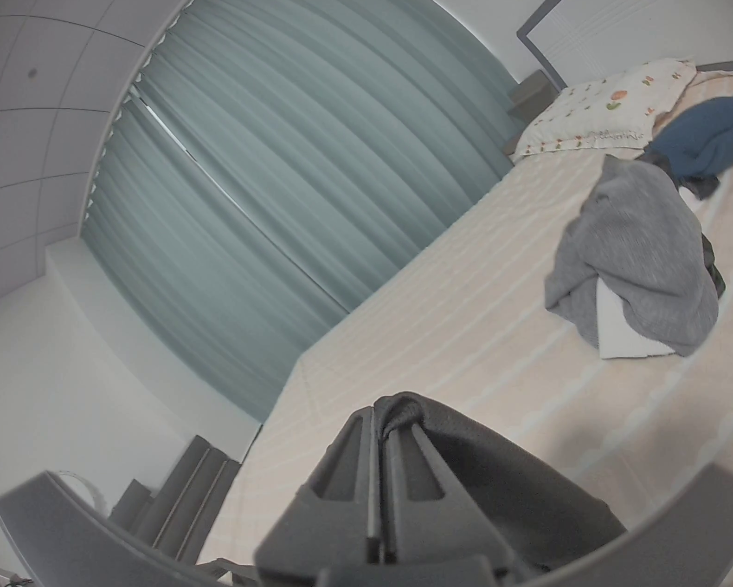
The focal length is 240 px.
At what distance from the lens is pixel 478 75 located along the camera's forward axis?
3.194ft

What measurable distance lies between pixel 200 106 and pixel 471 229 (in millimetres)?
1762

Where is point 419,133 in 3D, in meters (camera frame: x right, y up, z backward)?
(0.275, 0.842, -1.098)

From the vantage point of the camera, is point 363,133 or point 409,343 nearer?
point 409,343

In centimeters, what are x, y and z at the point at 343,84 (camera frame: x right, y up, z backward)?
(-13.2, 111.8, -102.2)

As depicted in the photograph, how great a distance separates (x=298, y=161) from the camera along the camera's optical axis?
1.21m

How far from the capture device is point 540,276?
1.191 feet

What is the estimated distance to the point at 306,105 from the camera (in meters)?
1.08

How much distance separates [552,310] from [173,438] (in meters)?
2.72

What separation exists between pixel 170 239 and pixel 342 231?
132.5 cm

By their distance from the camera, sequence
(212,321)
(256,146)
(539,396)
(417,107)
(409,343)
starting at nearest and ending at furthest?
(539,396) → (409,343) → (417,107) → (256,146) → (212,321)

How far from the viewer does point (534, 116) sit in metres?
0.92

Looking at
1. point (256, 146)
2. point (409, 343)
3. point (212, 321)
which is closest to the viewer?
point (409, 343)

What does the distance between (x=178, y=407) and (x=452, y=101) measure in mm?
3019

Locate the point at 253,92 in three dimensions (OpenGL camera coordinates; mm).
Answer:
(-669, 1160, -1056)

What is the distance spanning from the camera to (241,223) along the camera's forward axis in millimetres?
1368

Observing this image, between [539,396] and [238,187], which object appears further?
[238,187]

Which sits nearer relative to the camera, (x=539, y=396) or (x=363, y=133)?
(x=539, y=396)

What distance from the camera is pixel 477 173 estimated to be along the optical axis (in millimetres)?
1143

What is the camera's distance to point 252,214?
4.408 ft

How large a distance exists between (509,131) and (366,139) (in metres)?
0.86

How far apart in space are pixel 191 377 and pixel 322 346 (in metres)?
1.72

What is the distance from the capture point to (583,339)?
0.746 ft
